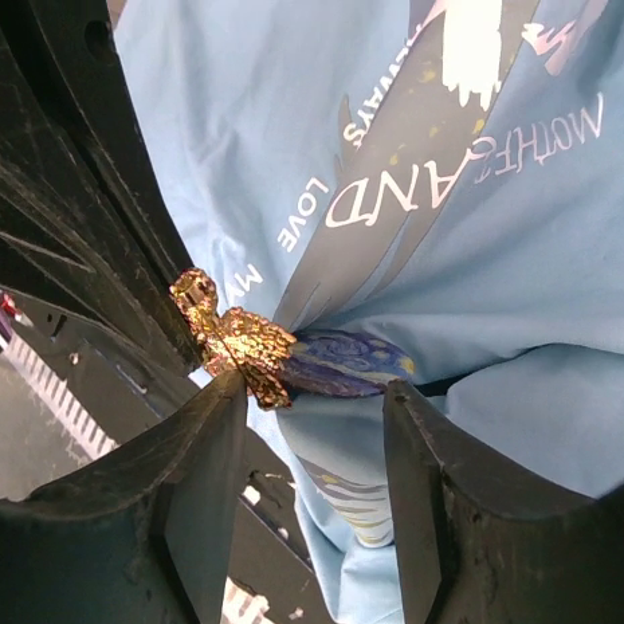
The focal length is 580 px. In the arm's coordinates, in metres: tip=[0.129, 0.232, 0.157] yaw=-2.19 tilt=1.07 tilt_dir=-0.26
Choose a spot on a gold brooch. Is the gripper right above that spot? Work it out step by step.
Gold brooch: pixel (244, 342)
Where the gripper would land: (320, 389)
Gap right in the picture: about -0.013 m
Gap up in the picture: about 0.012 m
Picture right, in the arm's axes = (cos(yaw), sin(yaw)) = (cos(-2.19), sin(-2.19)) = (-0.580, -0.814)
Picture up, in the arm's axes = (-sin(yaw), cos(yaw)) = (0.814, -0.580)
Move = gap right * picture right + gap up * picture up = -0.013 * (-0.580, -0.814) + 0.012 * (0.814, -0.580) = (0.017, 0.004) m
New position = tip + move = (0.129, 0.232) + (0.017, 0.004) = (0.146, 0.236) m
Distance to move = sqrt(0.017^2 + 0.004^2) = 0.017 m
Lined up (within 0.02 m)? 0.017 < 0.02, so yes
